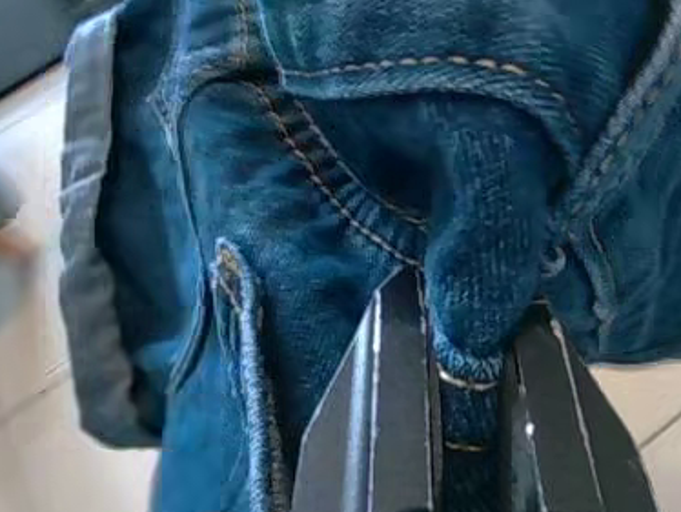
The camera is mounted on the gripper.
The spot at pixel (510,157) to the spot at pixel (536,276), how far? Report lengths in cm.
1.5
What's the range from the camera to the spot at pixel (255,90)? Report lengths in cm.
13.2
Estimate the true distance between the spot at pixel (456,90) and the spot at pixel (255,90). Report lengths in cm.
5.0
What is the distance between the camera and the spot at pixel (536,276)? Report lengths in cm.
8.6
